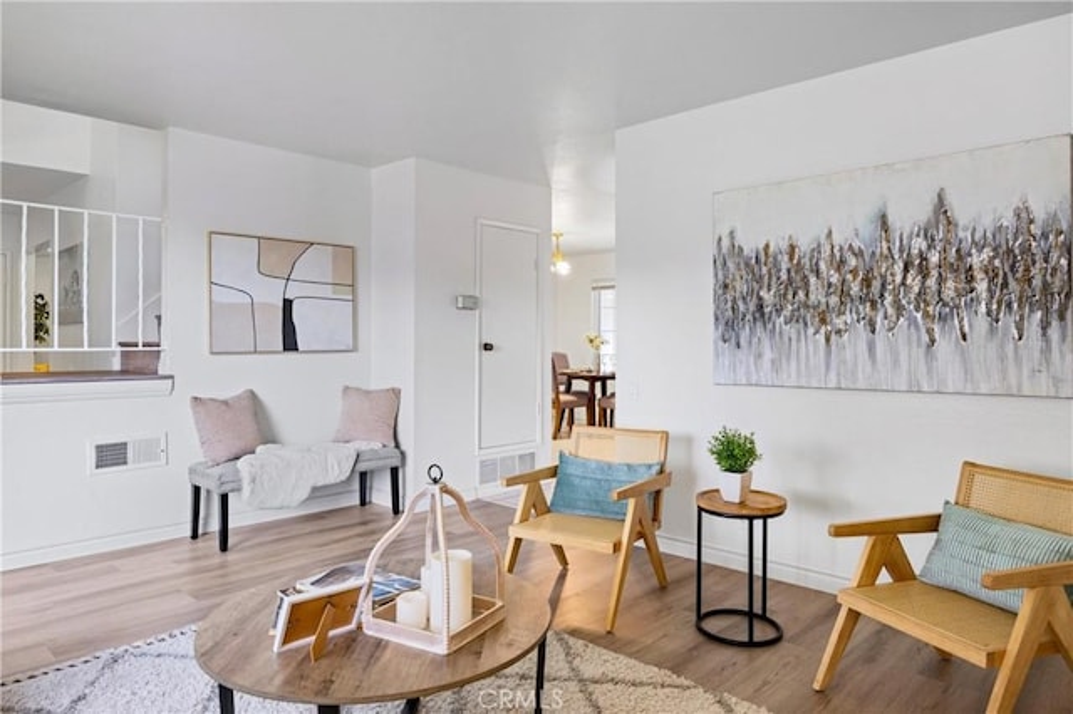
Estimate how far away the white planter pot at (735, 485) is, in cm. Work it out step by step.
Endpoints: (718, 486), (751, 486)
Physical size ≈ 13.6 cm
Size in pixels = 751 - 718 = 33 px
Focal length ≈ 700 px
Distance from the camera = focal length * physical size / size in pixels = 700 * 13.6 / 33 = 288.5 cm
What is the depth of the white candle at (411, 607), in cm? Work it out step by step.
Endpoints: (412, 590), (412, 629)
Physical size ≈ 10.2 cm
Size in pixels = 629 - 590 = 39 px
Distance from the camera = focal length * physical size / size in pixels = 700 * 10.2 / 39 = 183.1 cm
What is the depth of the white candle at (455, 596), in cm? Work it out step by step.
Endpoints: (451, 549), (451, 632)
Physical size ≈ 21.9 cm
Size in pixels = 632 - 549 = 83 px
Distance from the camera = focal length * physical size / size in pixels = 700 * 21.9 / 83 = 184.7 cm
